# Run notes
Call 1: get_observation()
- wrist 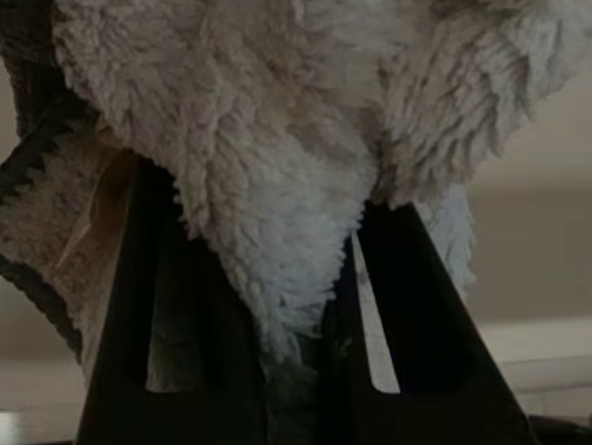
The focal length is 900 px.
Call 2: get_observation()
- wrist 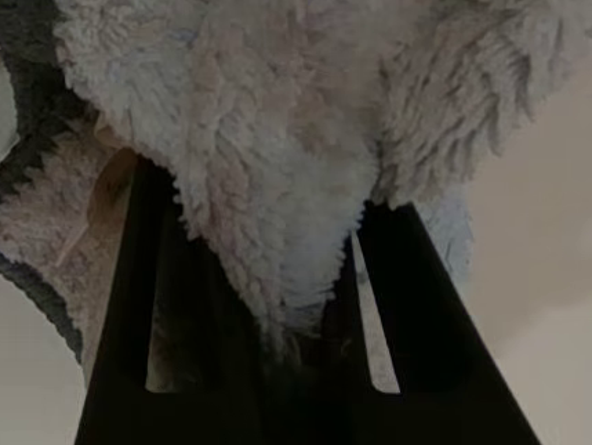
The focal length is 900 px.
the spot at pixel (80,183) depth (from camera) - 12.0 centimeters
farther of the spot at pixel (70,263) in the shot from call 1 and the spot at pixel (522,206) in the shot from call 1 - the spot at pixel (522,206) in the shot from call 1
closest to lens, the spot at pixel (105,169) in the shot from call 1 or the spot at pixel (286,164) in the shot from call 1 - the spot at pixel (286,164) in the shot from call 1
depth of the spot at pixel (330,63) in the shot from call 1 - 8.7 centimeters
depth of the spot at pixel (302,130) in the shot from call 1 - 9.2 centimeters
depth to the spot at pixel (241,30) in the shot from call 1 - 9.1 centimeters
